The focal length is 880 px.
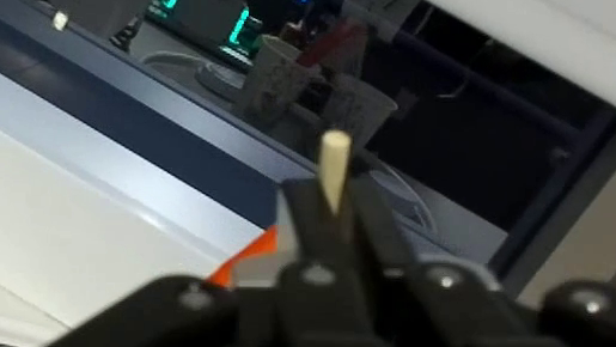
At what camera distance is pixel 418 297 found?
127mm

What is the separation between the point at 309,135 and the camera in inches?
52.20

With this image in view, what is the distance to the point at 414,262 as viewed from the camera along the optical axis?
5.38 inches

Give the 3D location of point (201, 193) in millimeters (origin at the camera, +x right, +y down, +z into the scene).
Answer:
(-91, 17, 743)

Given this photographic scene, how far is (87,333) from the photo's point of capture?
0.358 feet

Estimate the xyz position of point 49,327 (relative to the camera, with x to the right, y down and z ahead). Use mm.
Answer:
(-185, 111, 612)

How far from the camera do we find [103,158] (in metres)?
0.657

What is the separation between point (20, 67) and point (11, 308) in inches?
9.42

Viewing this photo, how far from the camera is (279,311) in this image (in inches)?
4.84

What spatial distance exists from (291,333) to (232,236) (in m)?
0.554

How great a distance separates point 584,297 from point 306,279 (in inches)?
1.47

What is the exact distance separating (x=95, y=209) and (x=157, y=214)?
0.045 meters

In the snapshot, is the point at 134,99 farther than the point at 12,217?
Yes

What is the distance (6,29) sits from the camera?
809mm

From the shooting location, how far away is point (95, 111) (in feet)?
2.475

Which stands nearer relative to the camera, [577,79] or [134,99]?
[577,79]

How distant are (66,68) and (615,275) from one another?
510mm

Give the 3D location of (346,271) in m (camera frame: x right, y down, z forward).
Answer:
(0.005, 0.014, 0.131)

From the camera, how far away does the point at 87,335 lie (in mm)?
108

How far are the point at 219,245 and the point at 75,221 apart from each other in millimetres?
105
